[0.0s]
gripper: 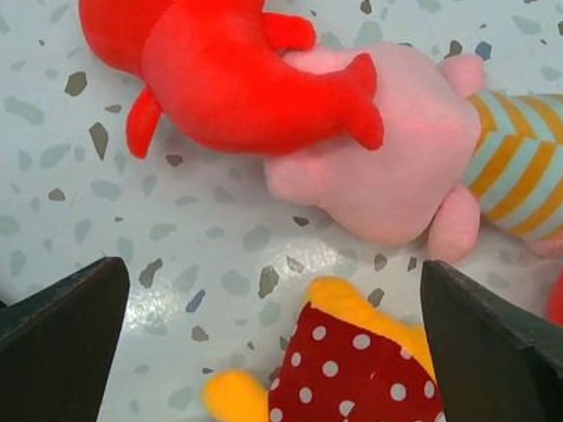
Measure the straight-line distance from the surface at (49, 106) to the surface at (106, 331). Somewhere around 27.9 cm.
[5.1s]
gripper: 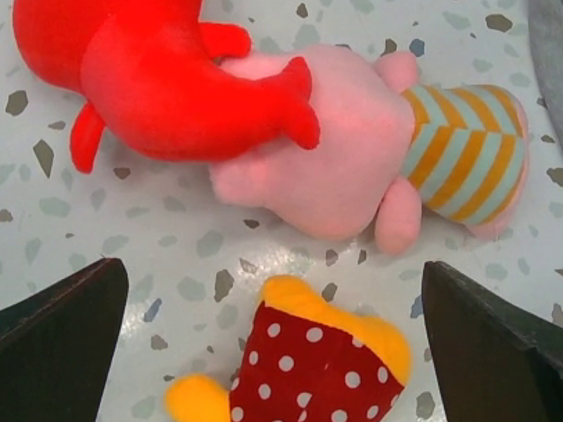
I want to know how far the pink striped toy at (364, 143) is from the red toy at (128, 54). Roughly 13.2 cm in a straight line.
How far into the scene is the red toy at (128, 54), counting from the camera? 28.0 cm from the camera.
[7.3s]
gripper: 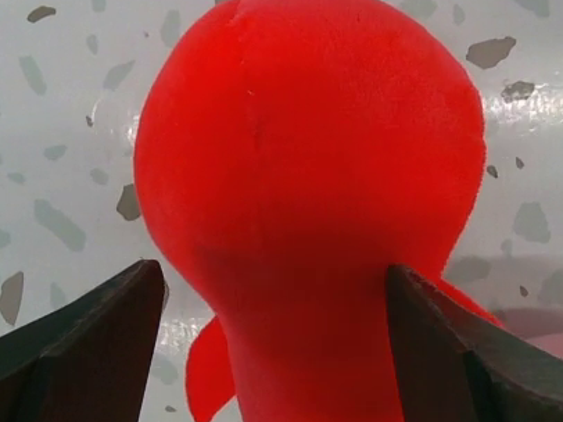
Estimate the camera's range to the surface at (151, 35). It's 24.2 cm away.
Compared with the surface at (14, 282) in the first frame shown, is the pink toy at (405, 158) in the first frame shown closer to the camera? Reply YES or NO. YES.
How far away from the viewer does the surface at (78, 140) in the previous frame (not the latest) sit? I'd estimate 31.4 cm.
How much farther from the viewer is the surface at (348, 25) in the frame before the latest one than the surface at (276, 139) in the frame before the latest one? About 10.9 cm.
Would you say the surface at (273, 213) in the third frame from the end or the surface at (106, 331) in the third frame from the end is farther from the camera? The surface at (273, 213) in the third frame from the end is farther.
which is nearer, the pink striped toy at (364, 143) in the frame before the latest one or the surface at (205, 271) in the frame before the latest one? The pink striped toy at (364, 143) in the frame before the latest one is closer to the camera.
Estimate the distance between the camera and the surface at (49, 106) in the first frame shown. Close to 36.8 cm.
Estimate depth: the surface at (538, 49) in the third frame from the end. Close to 37.7 cm.
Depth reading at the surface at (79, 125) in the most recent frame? About 25.2 cm from the camera.
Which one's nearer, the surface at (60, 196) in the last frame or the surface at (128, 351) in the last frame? Going with the surface at (128, 351) in the last frame.
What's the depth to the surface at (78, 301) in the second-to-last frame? The depth is 11.6 cm.
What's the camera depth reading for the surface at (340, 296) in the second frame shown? 35.1 cm from the camera.
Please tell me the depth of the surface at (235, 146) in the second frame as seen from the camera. I'd say 27.3 cm.
